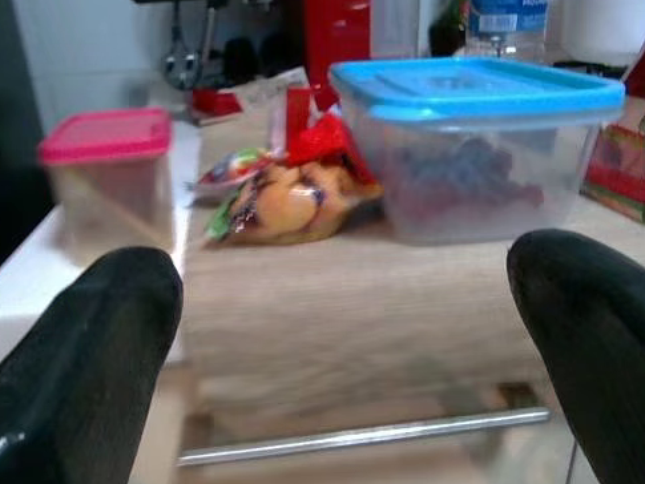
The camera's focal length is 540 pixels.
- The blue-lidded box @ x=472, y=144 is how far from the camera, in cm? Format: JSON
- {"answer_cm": 28.5}
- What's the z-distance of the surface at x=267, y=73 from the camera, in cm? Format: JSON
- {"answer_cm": 58.4}
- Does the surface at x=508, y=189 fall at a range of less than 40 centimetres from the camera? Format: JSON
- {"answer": true}
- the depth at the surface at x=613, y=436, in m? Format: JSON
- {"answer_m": 0.075}
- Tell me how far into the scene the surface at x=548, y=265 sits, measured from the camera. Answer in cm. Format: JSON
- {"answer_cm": 8.9}
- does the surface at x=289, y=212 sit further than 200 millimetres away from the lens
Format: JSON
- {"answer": true}
